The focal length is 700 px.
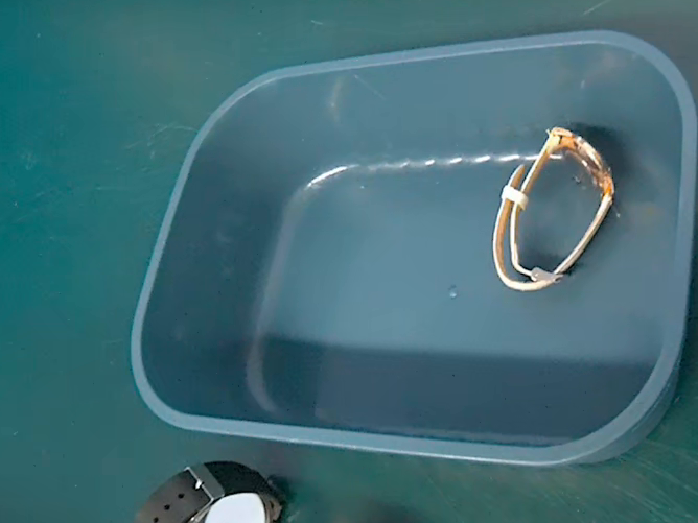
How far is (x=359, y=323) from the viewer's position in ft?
1.180

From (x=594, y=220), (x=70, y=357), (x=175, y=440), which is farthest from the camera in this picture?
(x=70, y=357)

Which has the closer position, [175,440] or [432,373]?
[432,373]

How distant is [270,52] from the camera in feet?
1.614

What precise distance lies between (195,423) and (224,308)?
0.083m

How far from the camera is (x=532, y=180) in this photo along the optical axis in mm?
310

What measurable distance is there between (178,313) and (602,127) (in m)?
0.210

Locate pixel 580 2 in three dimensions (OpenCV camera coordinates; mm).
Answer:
(126, -131, 377)

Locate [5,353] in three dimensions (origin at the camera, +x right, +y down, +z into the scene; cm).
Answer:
(-20.4, 5.7, 50.3)

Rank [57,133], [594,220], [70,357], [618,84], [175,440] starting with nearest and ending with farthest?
[618,84]
[594,220]
[175,440]
[70,357]
[57,133]

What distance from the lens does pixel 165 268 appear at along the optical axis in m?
0.354

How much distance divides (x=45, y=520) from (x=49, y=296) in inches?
5.34

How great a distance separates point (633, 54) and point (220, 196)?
0.209 m

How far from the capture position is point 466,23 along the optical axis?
413mm

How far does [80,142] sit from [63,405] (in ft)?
0.597

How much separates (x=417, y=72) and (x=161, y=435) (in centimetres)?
22.5

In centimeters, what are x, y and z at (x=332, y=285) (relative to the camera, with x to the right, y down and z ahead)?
(-0.5, 1.2, 37.7)

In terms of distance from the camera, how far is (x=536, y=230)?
0.325 meters

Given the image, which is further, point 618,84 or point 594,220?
point 594,220

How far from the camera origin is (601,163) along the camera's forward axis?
298 mm

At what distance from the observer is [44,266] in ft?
1.705

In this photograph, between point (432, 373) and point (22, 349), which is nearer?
point (432, 373)

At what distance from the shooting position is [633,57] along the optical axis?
26.5cm
